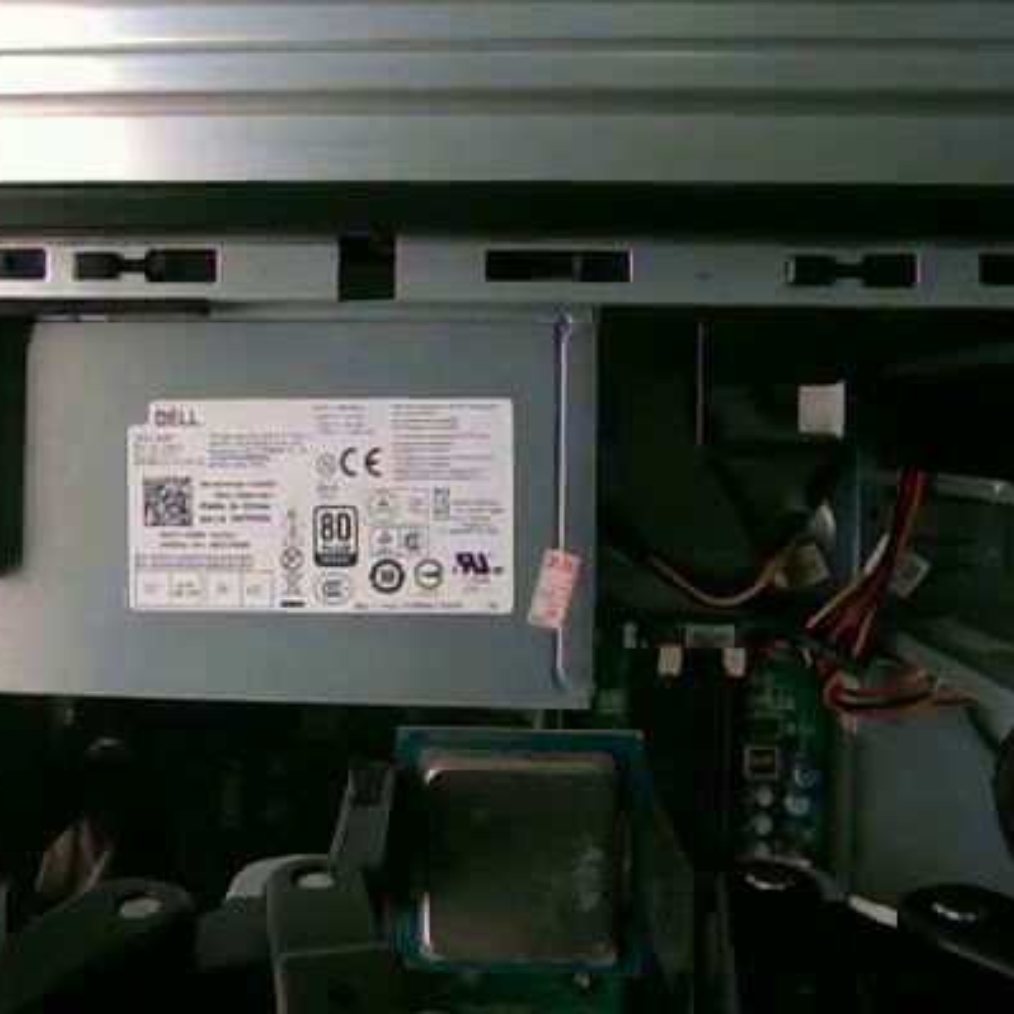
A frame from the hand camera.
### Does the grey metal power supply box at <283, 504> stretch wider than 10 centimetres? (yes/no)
No.

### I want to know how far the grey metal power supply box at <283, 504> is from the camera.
20.1 centimetres.

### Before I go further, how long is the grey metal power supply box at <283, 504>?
11.5 centimetres.

